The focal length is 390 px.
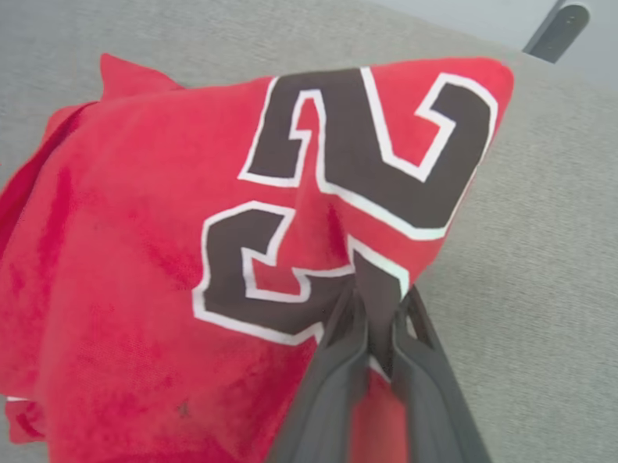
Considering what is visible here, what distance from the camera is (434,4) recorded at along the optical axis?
1.518ft

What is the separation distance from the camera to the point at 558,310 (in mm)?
228

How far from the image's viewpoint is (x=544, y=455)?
20.5cm

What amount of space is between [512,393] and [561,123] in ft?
0.684

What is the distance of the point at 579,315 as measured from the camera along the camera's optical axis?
22.8 centimetres

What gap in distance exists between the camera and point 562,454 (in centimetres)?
20.5

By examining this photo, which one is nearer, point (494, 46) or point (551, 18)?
point (494, 46)

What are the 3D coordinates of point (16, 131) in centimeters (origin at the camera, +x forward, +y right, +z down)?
(23.9, -16.3, -5.6)

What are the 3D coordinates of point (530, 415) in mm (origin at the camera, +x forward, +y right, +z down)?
(210, 130, 110)

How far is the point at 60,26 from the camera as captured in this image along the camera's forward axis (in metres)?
0.264

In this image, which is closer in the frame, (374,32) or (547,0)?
(374,32)

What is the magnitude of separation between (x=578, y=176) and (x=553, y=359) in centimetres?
13.8

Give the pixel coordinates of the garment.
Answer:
[135,276]

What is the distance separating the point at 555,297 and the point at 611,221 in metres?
0.083

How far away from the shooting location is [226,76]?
25.9cm

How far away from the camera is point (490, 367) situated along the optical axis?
8.53 inches

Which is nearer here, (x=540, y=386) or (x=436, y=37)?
(x=540, y=386)

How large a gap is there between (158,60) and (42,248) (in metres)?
0.141
